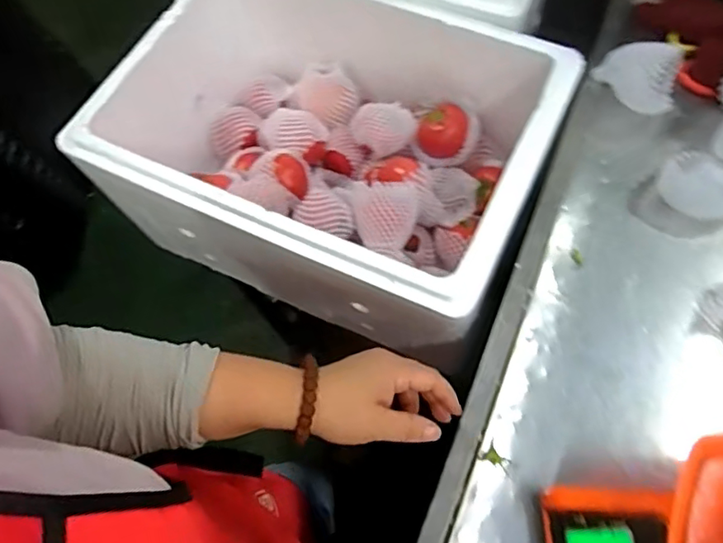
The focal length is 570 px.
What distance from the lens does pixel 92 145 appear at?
26.06 inches

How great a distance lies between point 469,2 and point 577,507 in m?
0.575

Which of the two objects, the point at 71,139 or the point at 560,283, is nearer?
the point at 560,283

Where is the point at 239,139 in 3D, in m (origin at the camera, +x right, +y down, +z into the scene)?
(-0.179, -0.196, 0.873)

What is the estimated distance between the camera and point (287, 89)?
0.895 metres

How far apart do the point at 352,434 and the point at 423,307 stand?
0.163 m

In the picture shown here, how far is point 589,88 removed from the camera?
626mm

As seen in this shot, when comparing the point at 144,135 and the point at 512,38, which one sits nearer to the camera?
the point at 512,38

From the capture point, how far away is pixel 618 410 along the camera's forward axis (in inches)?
19.87

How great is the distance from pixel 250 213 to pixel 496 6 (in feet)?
1.278

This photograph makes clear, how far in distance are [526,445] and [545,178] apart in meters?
0.276

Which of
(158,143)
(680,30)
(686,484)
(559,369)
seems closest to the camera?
(686,484)

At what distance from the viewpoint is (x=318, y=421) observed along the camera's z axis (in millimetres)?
421

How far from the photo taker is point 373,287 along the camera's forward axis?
1.847 feet

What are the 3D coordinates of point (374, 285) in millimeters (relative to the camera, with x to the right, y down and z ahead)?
(14, 14, 561)

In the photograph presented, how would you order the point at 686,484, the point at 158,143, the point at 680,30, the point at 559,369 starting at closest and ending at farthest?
the point at 686,484 → the point at 559,369 → the point at 680,30 → the point at 158,143

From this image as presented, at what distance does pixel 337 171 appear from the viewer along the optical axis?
0.827 meters

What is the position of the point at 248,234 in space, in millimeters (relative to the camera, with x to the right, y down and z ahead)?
(-115, -38, 599)

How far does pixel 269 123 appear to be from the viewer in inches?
32.92

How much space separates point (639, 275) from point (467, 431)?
244mm

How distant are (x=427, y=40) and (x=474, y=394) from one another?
46.3 cm

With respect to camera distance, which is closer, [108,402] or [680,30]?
[108,402]

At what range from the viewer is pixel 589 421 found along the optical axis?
50.4 centimetres
